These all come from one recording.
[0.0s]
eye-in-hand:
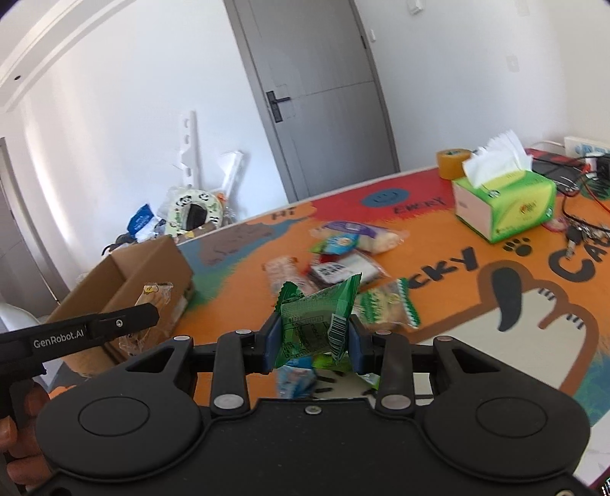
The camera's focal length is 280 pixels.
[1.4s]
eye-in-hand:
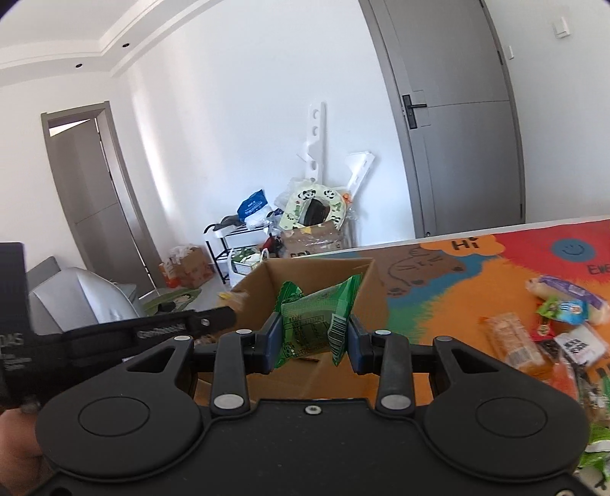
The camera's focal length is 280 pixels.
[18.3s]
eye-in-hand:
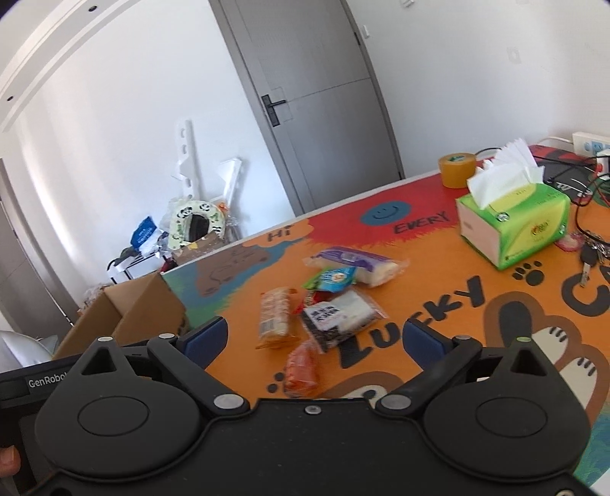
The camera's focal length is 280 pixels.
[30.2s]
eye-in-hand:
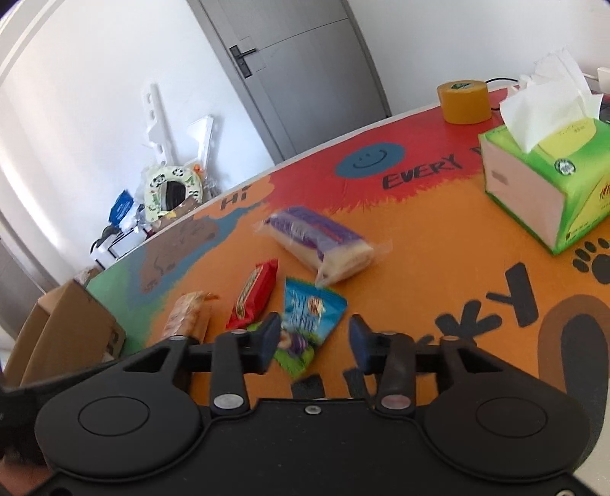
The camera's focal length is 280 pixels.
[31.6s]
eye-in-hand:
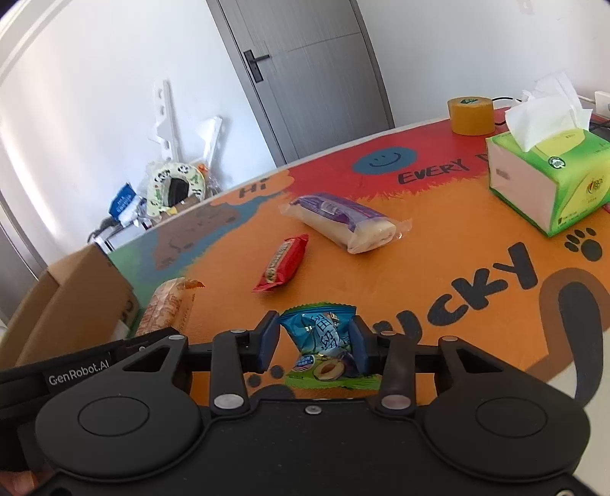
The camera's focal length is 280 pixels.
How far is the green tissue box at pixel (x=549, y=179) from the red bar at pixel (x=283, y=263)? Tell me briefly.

Around 23.0 cm.

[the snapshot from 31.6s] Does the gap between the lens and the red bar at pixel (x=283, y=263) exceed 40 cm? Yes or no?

no

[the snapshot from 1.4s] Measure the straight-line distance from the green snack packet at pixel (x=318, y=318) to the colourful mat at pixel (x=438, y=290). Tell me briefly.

roughly 31.7 cm

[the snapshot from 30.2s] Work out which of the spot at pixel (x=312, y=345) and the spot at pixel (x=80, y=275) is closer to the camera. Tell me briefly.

The spot at pixel (x=312, y=345), I think.

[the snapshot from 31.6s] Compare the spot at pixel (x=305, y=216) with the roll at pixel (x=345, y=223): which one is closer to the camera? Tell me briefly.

Going with the roll at pixel (x=345, y=223).

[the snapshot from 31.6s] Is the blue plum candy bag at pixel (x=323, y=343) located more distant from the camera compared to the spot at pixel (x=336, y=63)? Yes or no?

no

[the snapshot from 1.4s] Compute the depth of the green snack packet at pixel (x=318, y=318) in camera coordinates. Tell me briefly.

Depth: 13.3 cm.

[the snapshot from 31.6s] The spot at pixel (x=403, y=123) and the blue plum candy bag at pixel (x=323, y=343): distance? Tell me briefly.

Best guess: 181.8 cm.

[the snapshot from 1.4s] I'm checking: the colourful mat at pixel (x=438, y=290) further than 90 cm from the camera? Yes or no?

no

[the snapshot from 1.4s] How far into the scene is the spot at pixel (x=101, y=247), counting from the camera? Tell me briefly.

The camera is 215.3 cm from the spot at pixel (x=101, y=247).

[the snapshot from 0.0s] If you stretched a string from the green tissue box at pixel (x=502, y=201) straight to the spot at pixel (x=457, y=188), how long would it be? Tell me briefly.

8.5 cm

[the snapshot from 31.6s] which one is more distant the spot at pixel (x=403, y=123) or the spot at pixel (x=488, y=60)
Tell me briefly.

That's the spot at pixel (x=403, y=123).

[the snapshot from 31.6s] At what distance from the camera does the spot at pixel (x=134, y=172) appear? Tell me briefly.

I'd estimate 171.7 cm.

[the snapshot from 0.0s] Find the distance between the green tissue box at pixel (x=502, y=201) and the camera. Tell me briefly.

Depth: 28.3 cm.

